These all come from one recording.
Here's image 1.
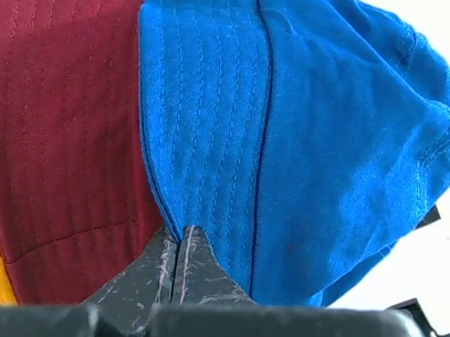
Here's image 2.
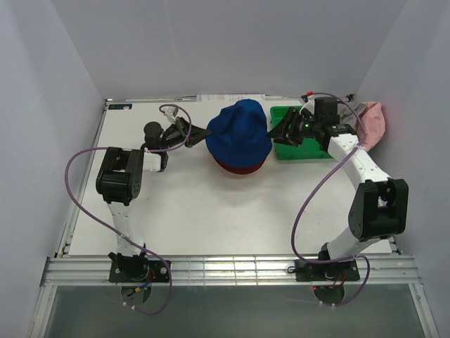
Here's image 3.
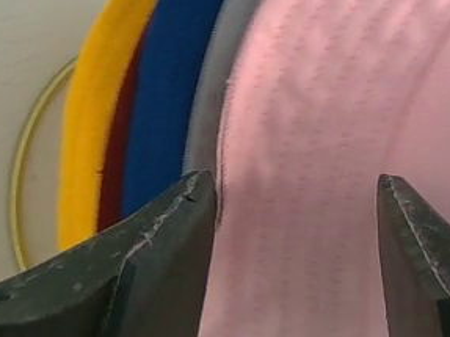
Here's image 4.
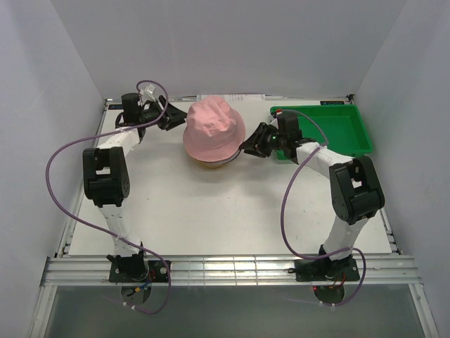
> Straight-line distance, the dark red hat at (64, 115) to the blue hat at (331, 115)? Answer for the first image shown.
10.9 cm
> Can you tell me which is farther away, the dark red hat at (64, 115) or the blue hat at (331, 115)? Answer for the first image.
the blue hat
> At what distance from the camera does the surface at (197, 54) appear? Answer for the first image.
17.1 cm
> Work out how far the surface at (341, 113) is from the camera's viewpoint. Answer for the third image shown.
15.8 cm
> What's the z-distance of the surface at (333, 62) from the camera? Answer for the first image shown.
19.4 cm
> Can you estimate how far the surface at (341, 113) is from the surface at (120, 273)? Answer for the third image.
8.6 cm
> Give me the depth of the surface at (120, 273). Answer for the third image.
9.0 cm
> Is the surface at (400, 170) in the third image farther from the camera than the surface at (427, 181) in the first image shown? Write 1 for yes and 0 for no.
0
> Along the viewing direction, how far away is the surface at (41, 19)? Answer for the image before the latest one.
26.1 cm
